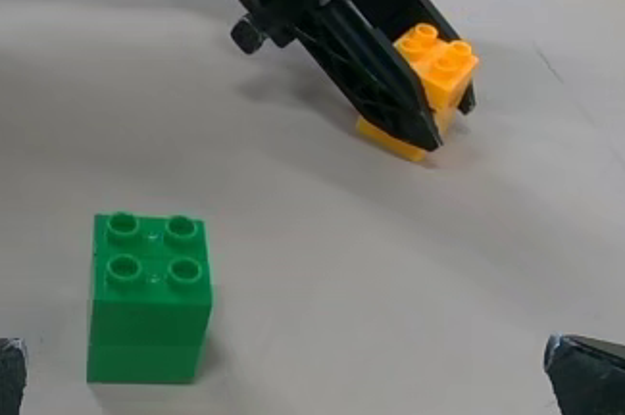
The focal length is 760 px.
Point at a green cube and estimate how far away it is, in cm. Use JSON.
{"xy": [150, 314], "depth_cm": 19.5}
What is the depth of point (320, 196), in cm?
28.4
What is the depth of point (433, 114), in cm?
30.2
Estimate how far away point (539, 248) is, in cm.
29.0
